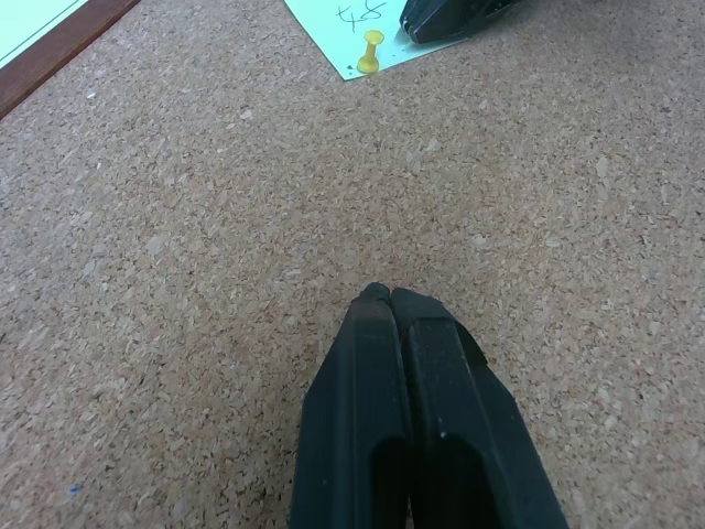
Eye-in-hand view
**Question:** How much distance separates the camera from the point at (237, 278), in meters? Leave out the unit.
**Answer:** 0.112

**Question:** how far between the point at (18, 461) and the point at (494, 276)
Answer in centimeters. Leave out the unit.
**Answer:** 11.6

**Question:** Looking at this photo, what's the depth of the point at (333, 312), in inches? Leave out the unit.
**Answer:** 4.2

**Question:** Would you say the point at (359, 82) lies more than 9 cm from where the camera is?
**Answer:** Yep.

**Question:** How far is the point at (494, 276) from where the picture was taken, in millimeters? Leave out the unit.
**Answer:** 110

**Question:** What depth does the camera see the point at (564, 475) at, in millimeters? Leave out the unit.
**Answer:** 87

